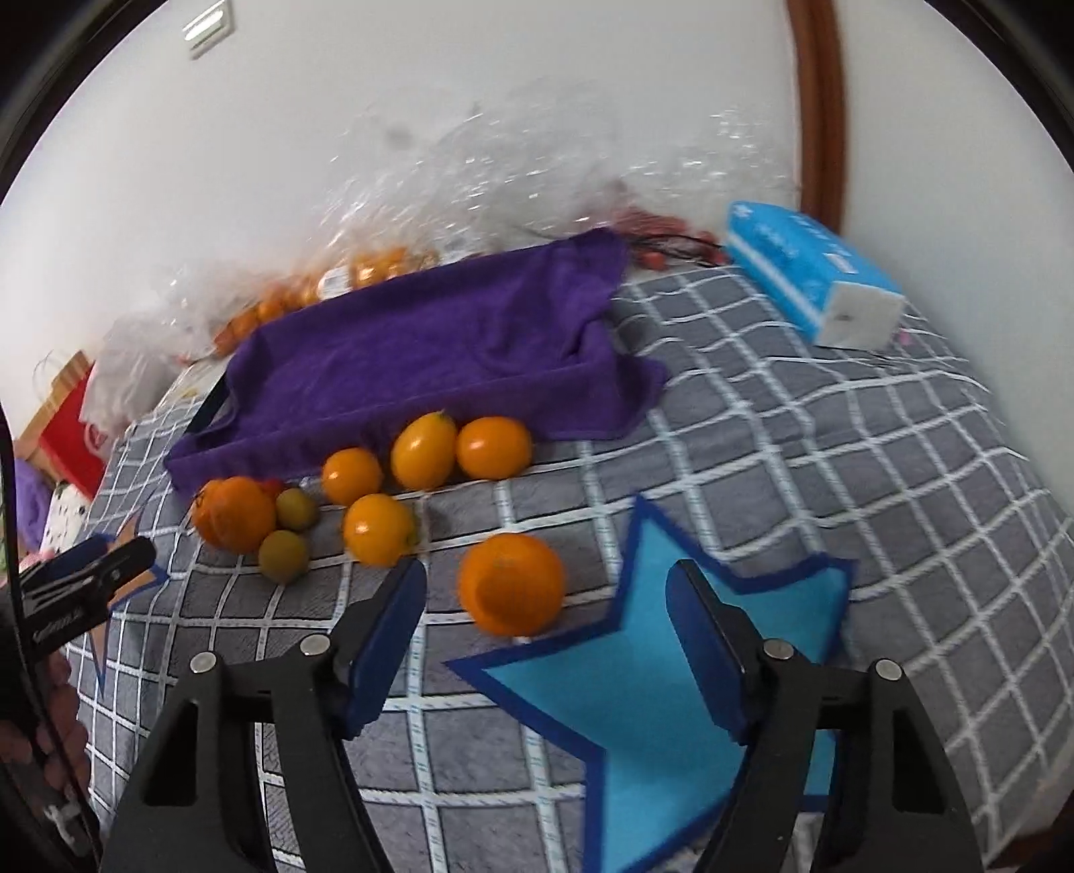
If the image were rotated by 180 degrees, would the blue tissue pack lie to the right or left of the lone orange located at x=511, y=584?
Left.

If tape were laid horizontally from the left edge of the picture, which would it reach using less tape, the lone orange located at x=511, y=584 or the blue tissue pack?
The lone orange.

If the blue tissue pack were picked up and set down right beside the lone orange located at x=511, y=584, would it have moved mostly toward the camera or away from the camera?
Toward the camera.

